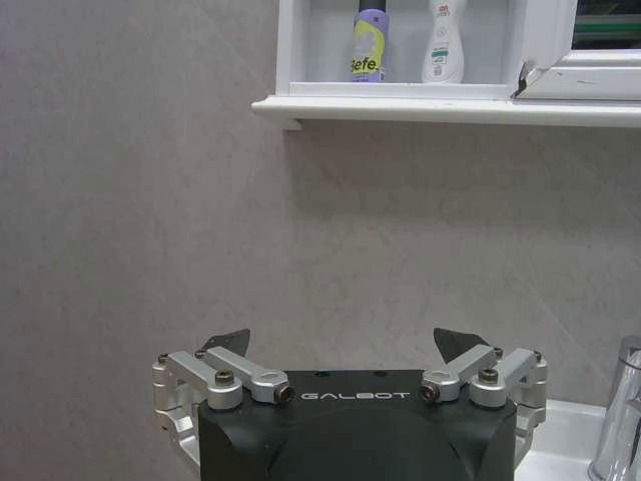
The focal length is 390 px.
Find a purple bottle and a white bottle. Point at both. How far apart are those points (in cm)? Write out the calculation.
Purple bottle: at (368, 60), depth ≈ 46.2 cm
White bottle: at (444, 65), depth ≈ 44.4 cm
Difference in the image plane ≈ 8.6 cm
Depth difference = 46.2 − 44.4 = 1.8 cm
Straight-line distance = √(difference in the image plane² + depth difference²) = √(8.6² + 1.8²) = 8.8 cm
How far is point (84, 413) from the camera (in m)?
0.688
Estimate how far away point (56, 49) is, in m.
0.609
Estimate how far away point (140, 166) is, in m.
0.609
